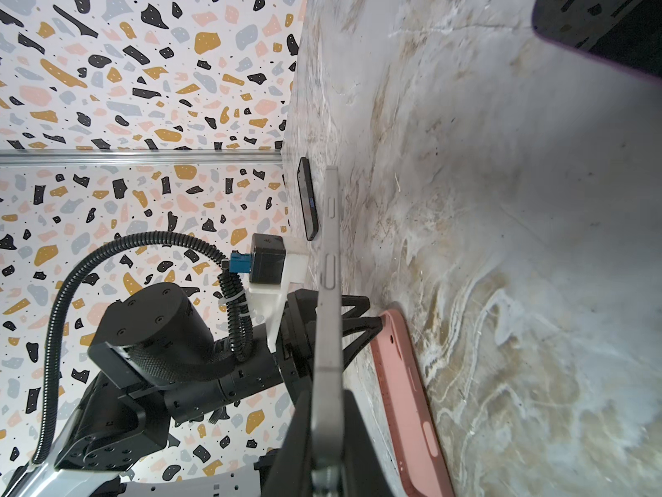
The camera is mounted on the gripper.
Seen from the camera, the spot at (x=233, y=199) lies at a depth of 892mm.
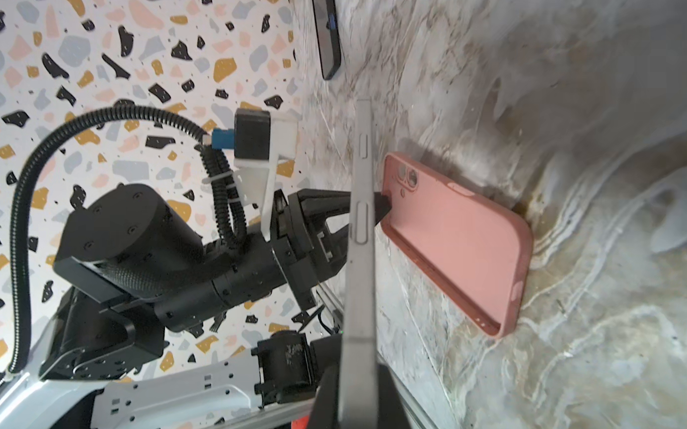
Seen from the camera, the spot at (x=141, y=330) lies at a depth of 272mm.
